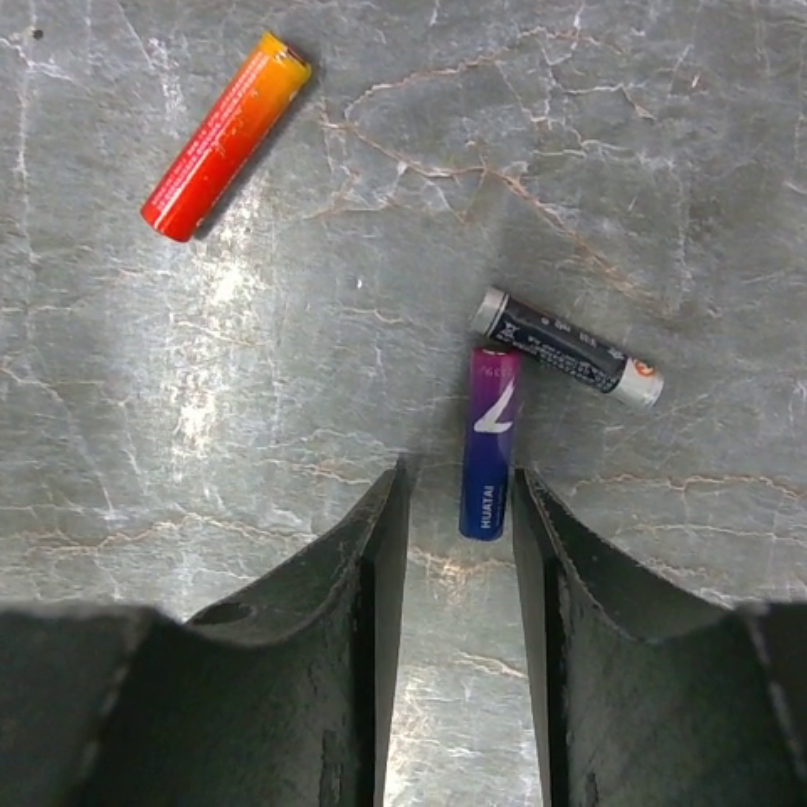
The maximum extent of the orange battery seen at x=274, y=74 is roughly 4.3 centimetres.
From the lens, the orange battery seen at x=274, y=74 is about 12.0 centimetres away.
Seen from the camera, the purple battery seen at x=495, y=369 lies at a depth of 13.7 centimetres.
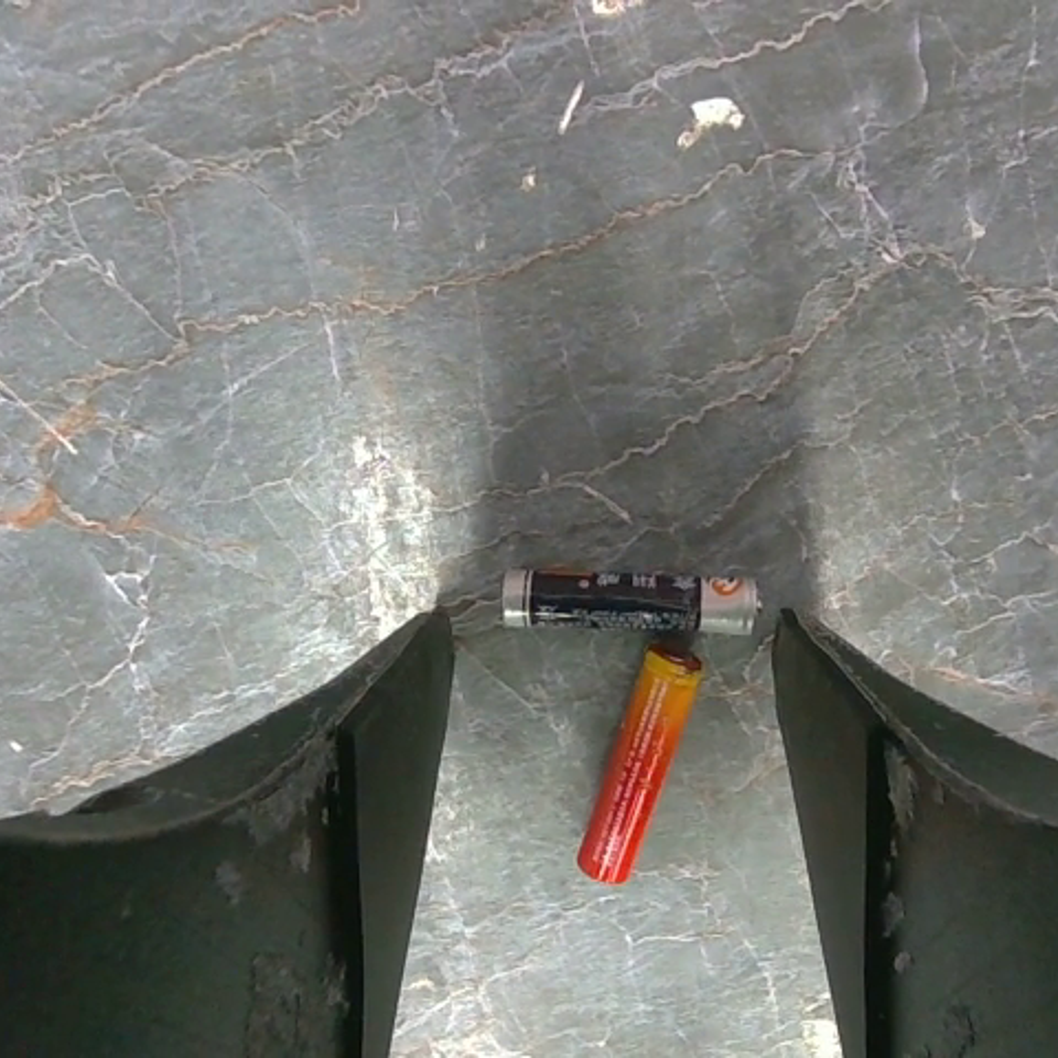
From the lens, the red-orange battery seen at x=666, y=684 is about 14.5 centimetres away.
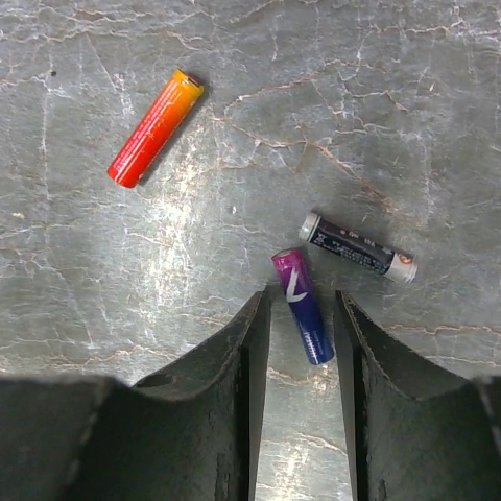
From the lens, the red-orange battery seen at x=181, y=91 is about 12.9 centimetres away.
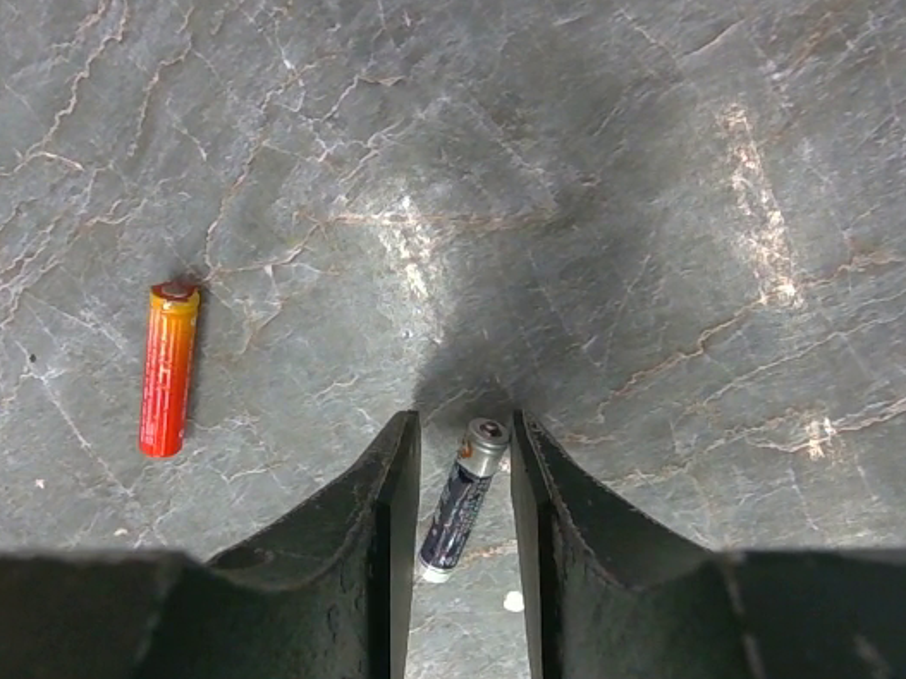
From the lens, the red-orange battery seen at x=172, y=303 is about 14.9 centimetres away.
